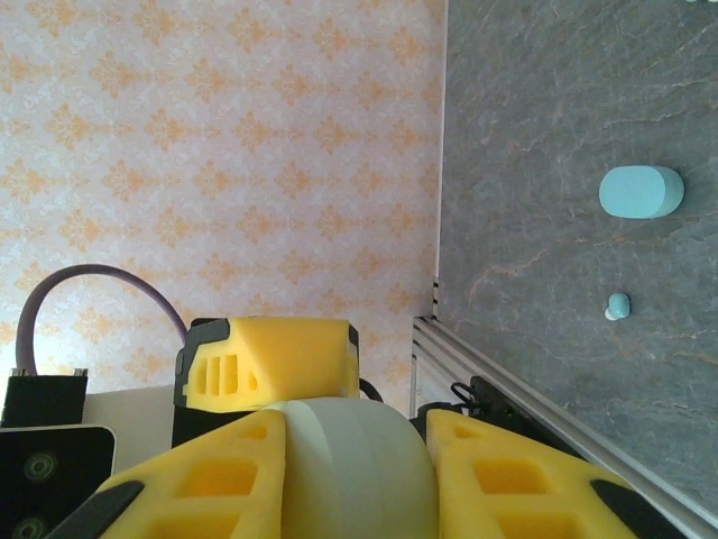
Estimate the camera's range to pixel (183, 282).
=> 68.3cm
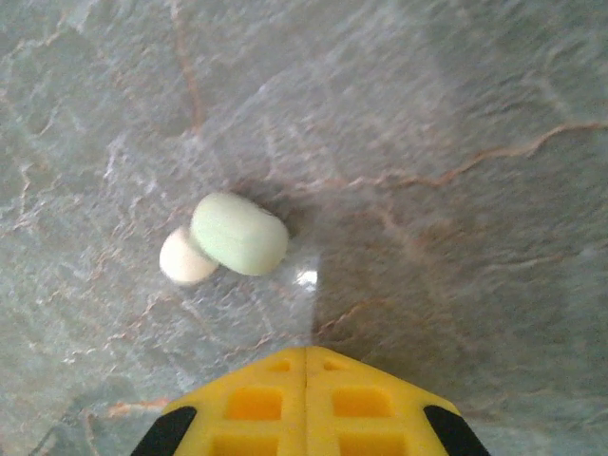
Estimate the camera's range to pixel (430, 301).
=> 7.6cm
